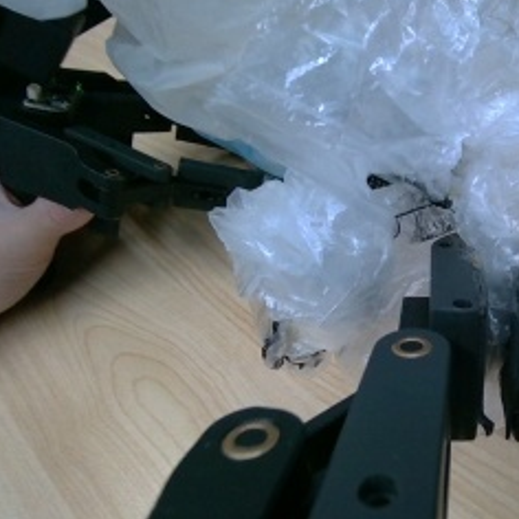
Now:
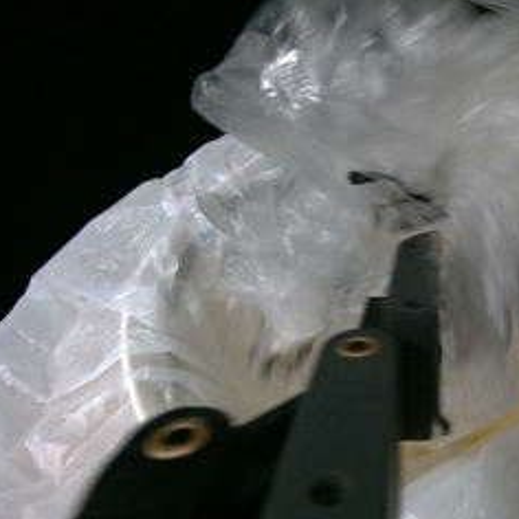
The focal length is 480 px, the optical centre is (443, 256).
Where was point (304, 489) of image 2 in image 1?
on the gripper
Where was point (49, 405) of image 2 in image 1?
out of view
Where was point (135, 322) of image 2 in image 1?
out of view
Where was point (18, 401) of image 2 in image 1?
out of view
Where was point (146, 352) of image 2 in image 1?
out of view
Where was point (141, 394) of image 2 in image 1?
out of view
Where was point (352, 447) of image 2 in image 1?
on the gripper
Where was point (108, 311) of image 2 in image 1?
out of view
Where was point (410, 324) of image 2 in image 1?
on the gripper
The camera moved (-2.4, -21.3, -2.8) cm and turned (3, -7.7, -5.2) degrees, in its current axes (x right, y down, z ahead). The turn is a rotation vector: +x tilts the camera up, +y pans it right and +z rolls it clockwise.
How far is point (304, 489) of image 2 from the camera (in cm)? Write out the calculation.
Same point in image 1: it moves with the camera, so can't triangulate
Depth by eye ~ 4.9 cm
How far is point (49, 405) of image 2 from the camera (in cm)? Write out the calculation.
Same point in image 1: out of view, so can't triangulate
Depth by eye ~ 14.1 cm
